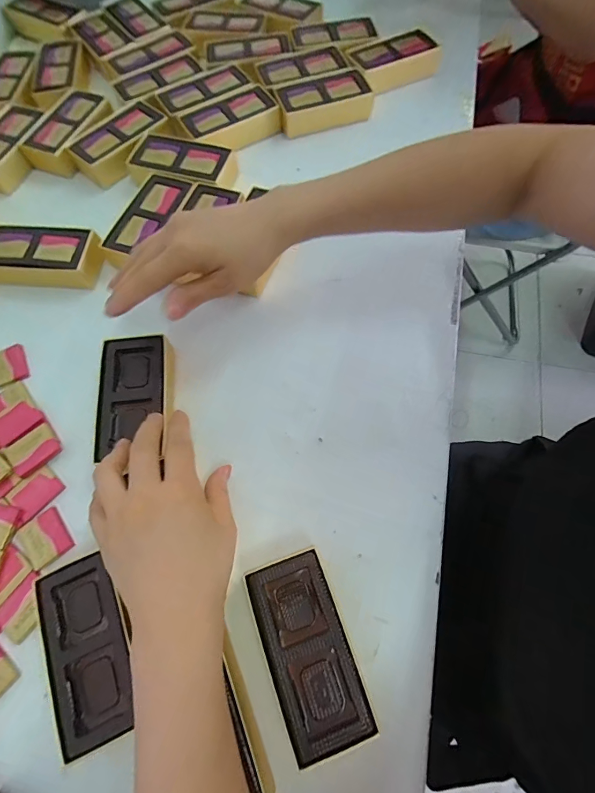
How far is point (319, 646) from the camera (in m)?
0.242
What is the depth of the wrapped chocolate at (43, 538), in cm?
30.2
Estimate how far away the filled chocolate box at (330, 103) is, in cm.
47.7
